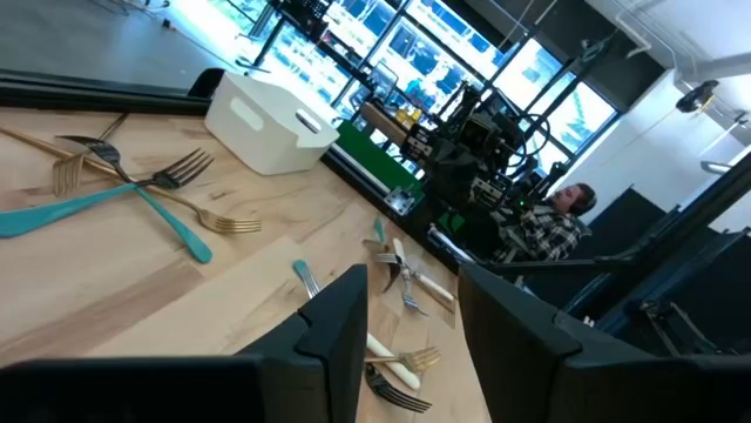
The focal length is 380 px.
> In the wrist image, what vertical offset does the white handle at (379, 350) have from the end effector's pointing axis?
Down by 204 millimetres
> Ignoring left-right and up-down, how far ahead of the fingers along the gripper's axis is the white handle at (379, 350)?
218 millimetres
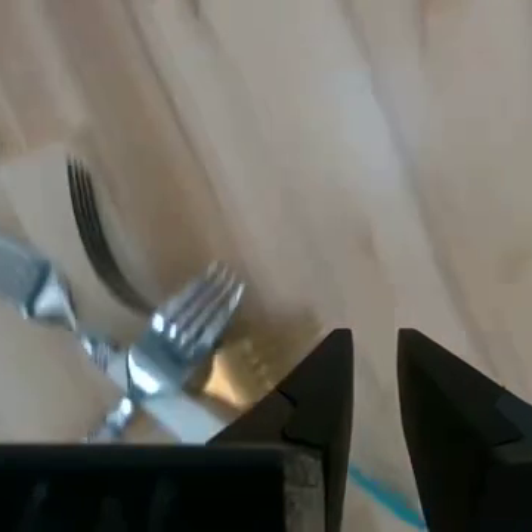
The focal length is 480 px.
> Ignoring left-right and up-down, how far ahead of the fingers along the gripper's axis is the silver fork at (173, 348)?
67 millimetres
